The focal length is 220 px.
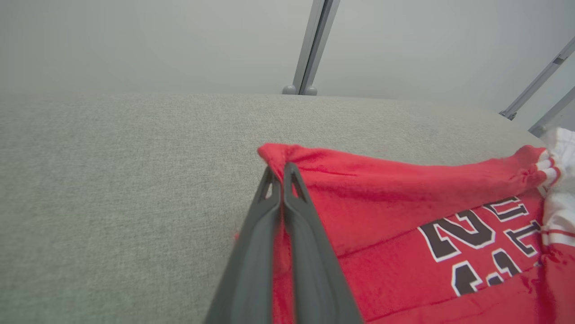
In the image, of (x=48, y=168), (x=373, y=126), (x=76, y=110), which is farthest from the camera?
(x=373, y=126)

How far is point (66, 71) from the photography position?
47.4 cm

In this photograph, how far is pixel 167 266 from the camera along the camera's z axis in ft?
0.43

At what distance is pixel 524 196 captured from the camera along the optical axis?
0.794 ft

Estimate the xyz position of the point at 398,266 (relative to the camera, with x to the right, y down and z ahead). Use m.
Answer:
(0.082, 0.081, 0.158)

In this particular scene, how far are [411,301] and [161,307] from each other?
0.15 meters

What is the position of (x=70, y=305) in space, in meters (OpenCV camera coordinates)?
(-0.115, 0.080, 0.110)

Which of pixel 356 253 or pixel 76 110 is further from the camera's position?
pixel 76 110

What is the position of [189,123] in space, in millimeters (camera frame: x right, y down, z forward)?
(-105, -35, 239)

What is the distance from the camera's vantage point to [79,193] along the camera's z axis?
15.5cm

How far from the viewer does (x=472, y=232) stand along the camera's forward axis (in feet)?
0.64

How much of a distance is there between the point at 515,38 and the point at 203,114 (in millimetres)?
1063

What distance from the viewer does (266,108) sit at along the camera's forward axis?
294mm

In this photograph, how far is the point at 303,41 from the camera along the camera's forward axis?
56.6 centimetres

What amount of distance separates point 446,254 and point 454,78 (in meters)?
0.85

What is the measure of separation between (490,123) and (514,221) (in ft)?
0.93

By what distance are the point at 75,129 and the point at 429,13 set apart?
800mm

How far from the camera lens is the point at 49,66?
0.46 m

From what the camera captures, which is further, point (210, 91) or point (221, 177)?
point (210, 91)

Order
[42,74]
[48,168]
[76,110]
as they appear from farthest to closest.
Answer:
[42,74]
[76,110]
[48,168]

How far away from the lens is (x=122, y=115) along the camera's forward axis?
0.765ft

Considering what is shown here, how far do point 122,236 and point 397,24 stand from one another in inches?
29.01

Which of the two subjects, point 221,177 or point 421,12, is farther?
point 421,12
